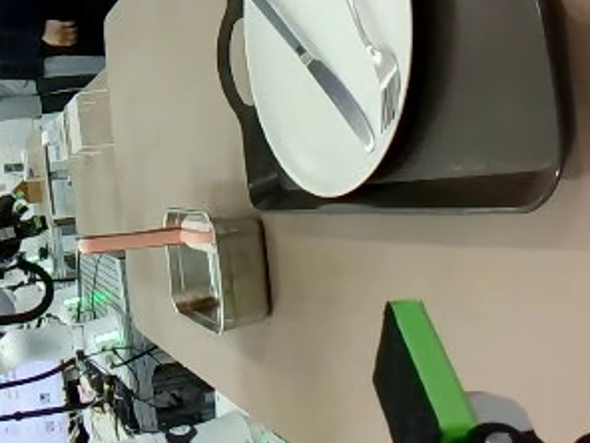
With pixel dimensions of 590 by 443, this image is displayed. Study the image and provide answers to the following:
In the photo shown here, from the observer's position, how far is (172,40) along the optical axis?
36.44 inches

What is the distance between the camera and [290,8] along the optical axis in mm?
583

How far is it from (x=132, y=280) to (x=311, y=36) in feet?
2.741

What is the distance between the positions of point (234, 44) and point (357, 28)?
271 millimetres

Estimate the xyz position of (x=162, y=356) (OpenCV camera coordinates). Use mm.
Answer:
(-421, 443, 2296)

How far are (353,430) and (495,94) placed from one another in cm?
32.7

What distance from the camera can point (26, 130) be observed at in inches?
177.03

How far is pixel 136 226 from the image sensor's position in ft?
4.033

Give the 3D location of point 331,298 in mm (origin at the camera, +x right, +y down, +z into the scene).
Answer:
(32, 65, 613)

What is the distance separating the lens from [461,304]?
456 mm

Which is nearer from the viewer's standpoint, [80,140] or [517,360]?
[517,360]

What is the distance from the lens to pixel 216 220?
70.7 centimetres

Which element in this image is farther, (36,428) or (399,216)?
(36,428)

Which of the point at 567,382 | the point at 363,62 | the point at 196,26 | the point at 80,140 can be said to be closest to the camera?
the point at 567,382

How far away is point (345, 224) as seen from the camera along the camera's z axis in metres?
0.578

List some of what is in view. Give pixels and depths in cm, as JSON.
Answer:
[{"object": "plate", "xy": [297, 114], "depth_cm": 58.7}]

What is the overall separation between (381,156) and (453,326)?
12.1cm

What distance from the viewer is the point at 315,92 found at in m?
0.562
